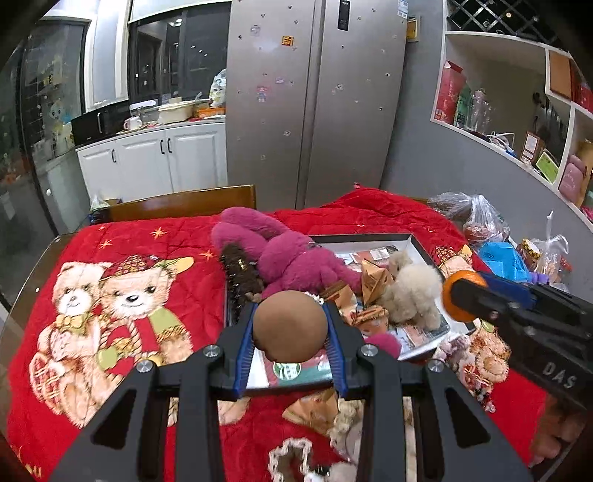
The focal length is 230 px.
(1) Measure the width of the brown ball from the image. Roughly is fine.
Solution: 3 centimetres.
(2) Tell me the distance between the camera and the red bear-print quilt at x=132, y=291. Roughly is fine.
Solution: 27 centimetres.
